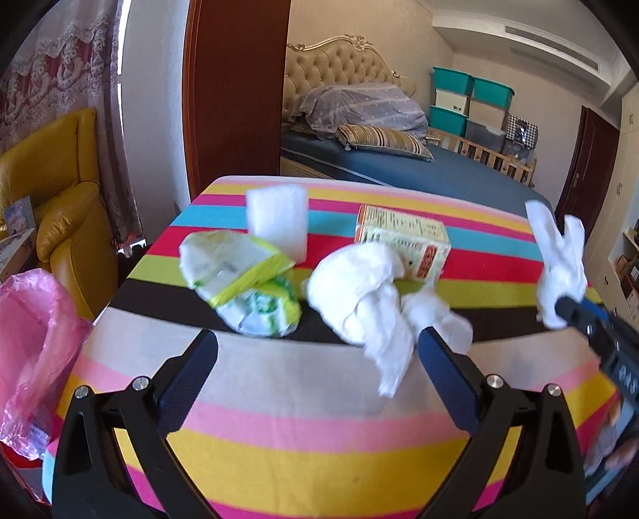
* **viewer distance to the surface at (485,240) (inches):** 13.2
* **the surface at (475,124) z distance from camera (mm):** 2373
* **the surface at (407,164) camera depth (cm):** 116.9
